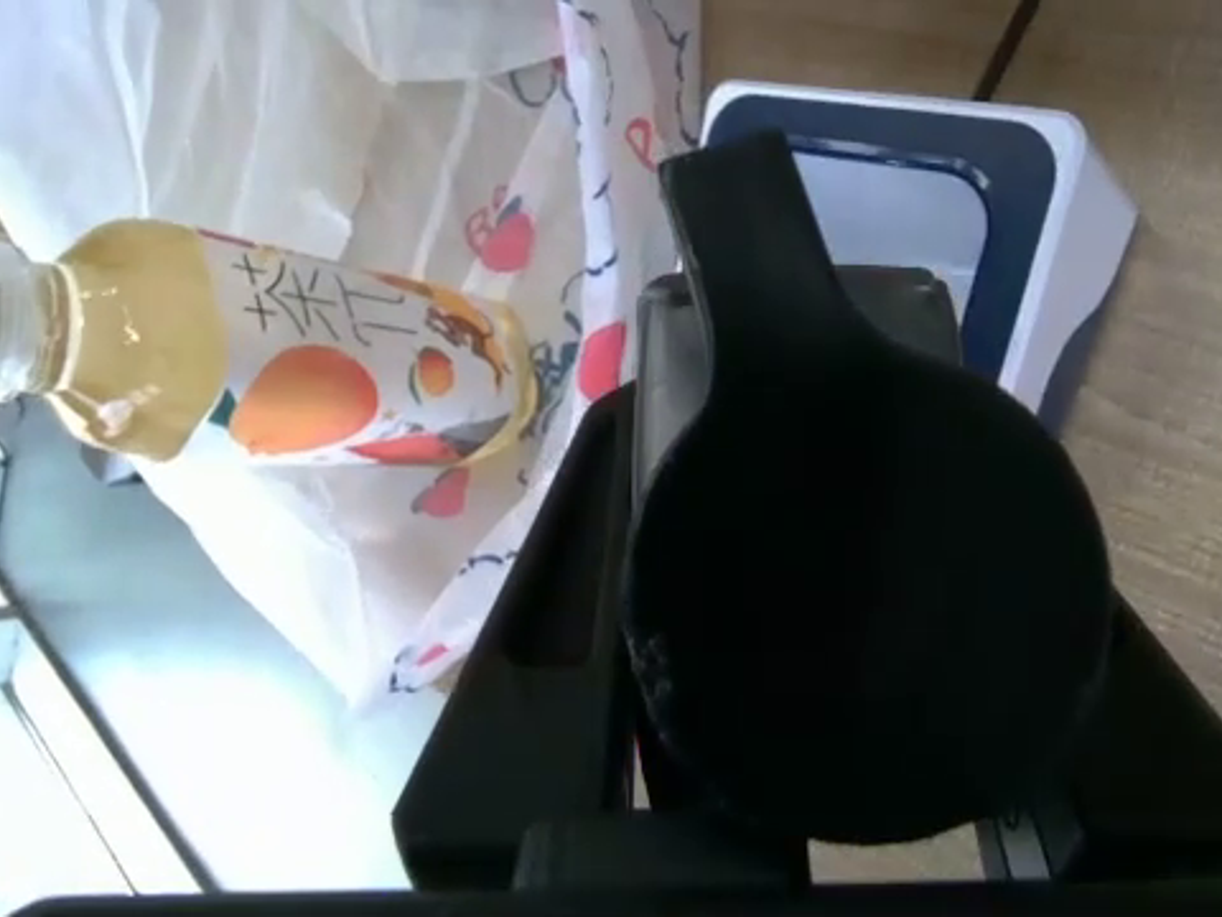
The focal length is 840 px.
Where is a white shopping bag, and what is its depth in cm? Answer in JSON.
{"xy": [411, 138], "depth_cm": 36.7}
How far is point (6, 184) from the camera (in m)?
0.265
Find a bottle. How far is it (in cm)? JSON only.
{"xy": [202, 342], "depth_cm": 22.6}
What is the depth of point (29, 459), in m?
2.343
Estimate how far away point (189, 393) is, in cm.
22.6
